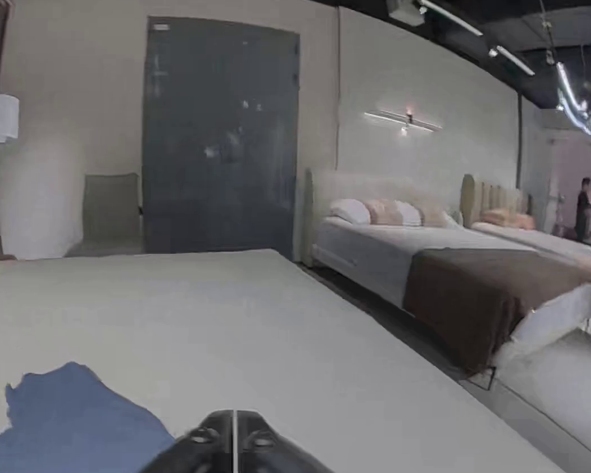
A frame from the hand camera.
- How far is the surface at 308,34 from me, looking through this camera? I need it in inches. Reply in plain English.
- From the viewpoint of this photo, the surface at 308,34 is 113.7in away.
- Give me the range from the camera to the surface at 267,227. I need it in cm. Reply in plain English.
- The z-distance from the camera to the surface at 267,227 is 309.0cm.
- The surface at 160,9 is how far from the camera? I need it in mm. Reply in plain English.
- In camera coordinates, the surface at 160,9 has a depth of 2297mm.
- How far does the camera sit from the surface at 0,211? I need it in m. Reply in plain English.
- Relative to the camera, the surface at 0,211 sits at a depth of 1.987m.
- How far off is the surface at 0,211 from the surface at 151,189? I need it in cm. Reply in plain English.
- The segment joining the surface at 151,189 and the surface at 0,211 has a length of 143.5cm.
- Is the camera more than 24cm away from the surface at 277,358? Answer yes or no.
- Yes
